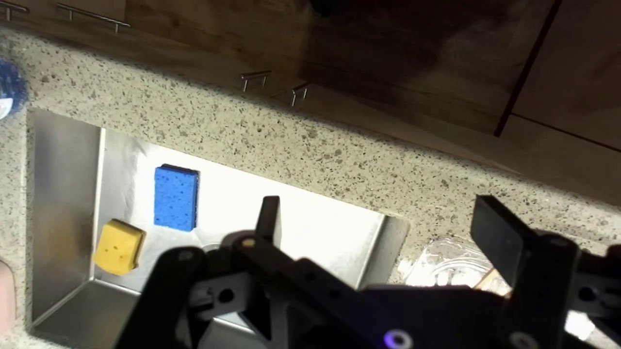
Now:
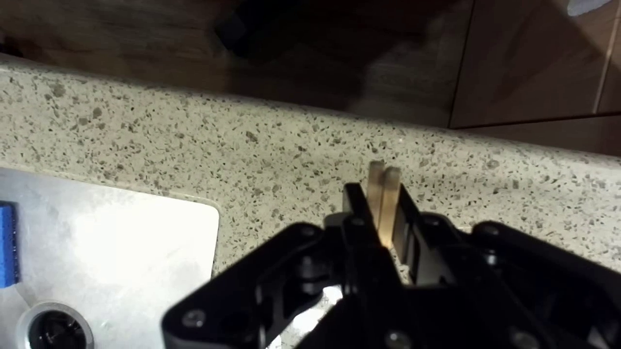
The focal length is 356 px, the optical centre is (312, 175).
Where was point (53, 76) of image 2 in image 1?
[309, 123]
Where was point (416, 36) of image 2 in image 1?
[497, 16]
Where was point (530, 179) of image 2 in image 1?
out of view
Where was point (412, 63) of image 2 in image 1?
[487, 42]
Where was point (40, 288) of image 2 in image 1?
[211, 233]
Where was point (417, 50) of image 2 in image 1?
[495, 30]
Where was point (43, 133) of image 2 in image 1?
[296, 160]
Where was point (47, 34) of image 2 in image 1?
out of view
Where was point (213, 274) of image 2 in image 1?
[397, 262]
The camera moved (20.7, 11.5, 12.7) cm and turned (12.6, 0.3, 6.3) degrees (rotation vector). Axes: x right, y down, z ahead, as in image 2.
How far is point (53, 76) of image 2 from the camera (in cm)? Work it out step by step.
In image 1: (309, 123)
Lens distortion: small
With the camera's turn undone = (309, 123) rotated by (-12.6, -0.3, -6.3) degrees = (306, 202)
Shift in x = 306 - 53 = 253 px
Pixels from centre = 306 - 312 = -6 px
Depth = (focal length * move right - pixels from centre * move ahead) / shift = (356 * 20.7 - (-6) * 12.7) / 253 = (7369.2 - (-76.2)) / 253 = 7445.4 / 253 = 29.4 cm
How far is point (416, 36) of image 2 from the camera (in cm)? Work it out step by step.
In image 1: (497, 16)
Lens distortion: small
With the camera's turn undone = (497, 16) rotated by (-12.6, -0.3, -6.3) degrees = (468, 86)
Shift in x = 468 - 416 = 52 px
Pixels from centre = 468 - 312 = 156 px
Depth = (focal length * move right - pixels from centre * move ahead) / shift = (356 * 20.7 - 156 * 12.7) / 52 = (7369.2 - 1981.2) / 52 = 5388 / 52 = 103.6 cm
